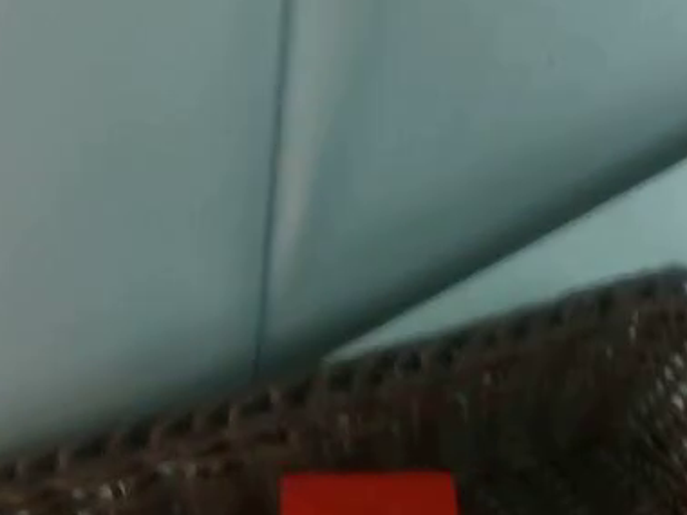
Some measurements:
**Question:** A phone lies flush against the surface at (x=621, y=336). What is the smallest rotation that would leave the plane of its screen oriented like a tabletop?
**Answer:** 67°

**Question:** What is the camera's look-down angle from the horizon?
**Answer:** 59°

